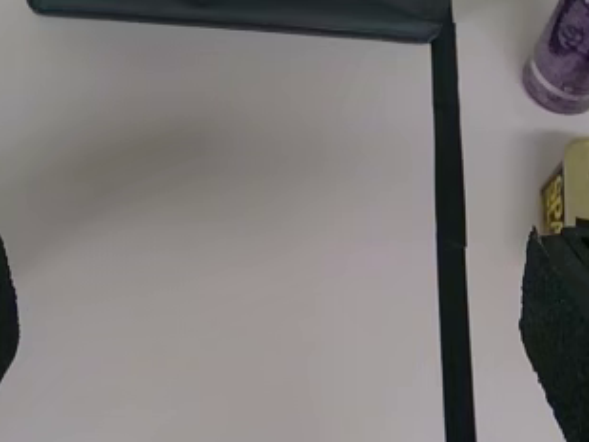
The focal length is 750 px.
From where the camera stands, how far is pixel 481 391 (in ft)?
1.418

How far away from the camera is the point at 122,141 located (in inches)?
19.29

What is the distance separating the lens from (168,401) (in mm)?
424

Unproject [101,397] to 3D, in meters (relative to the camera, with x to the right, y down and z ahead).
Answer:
(-0.108, 0.099, 0.424)

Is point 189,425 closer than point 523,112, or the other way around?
point 189,425

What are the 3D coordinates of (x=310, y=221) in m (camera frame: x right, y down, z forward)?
(0.011, 0.000, 0.472)

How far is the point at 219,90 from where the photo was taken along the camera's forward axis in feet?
1.667

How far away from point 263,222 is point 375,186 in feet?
0.251

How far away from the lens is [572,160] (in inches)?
17.46

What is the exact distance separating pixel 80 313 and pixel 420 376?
20.2 centimetres

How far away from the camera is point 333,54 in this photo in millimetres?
524

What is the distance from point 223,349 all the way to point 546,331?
1.135 ft

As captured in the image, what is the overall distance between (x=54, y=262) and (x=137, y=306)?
0.059 meters

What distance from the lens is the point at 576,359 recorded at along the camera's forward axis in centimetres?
9.3

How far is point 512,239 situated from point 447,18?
0.178m

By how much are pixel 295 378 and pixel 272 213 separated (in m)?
0.105

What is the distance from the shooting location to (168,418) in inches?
16.55

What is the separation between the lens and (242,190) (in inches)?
18.85

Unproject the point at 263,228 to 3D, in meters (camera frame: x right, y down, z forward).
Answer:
(-0.019, 0.005, 0.469)

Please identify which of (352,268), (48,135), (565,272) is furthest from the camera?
(48,135)

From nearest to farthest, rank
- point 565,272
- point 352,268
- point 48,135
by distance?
1. point 565,272
2. point 352,268
3. point 48,135

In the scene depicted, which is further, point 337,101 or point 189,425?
point 337,101

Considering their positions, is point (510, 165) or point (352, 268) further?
point (510, 165)
